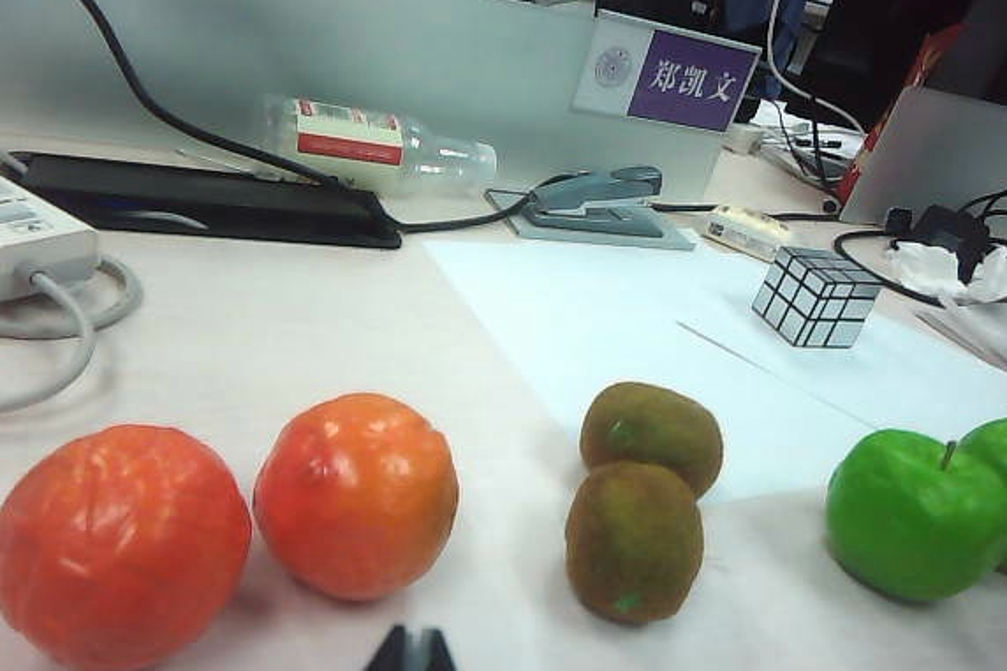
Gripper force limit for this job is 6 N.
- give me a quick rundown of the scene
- A cluttered desk with a row of fruit in front: two orange-red ones, two brown kiwis and green apples at the right edge. Behind them are white paper, a silver puzzle cube, a stapler, a bottle and some cables. A frosted divider with a purple and white name plate runs along the back.
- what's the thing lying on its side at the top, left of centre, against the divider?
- It's a clear plastic bottle with a red and white label.
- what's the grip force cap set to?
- 6 N
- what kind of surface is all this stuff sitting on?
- A light-coloured office desk.
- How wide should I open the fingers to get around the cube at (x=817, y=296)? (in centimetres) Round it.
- I'd put it at 8cm.
